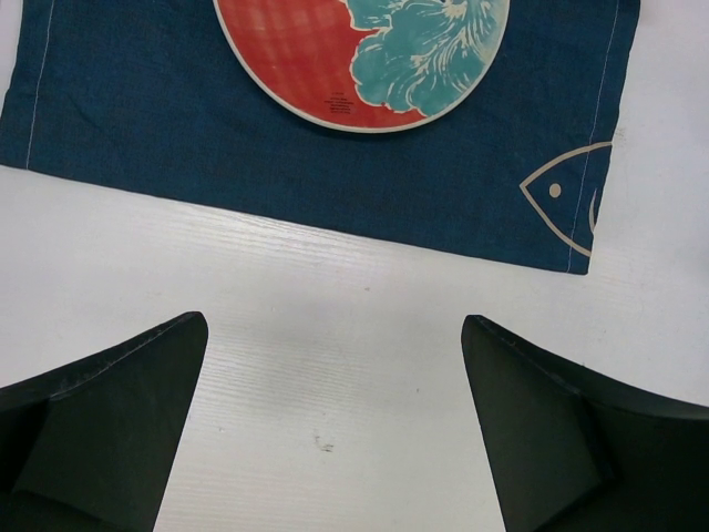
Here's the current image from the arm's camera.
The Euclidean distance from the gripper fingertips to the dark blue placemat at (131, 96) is 26.1 cm.
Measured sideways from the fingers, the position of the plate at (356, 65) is 0.9 cm to the right.
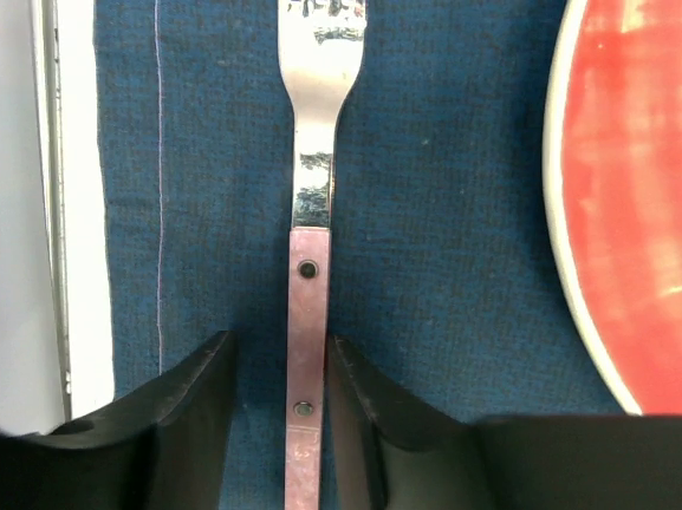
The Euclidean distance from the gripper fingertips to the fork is 9.0 cm.
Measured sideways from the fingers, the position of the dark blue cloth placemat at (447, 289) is 4.9 cm to the right.
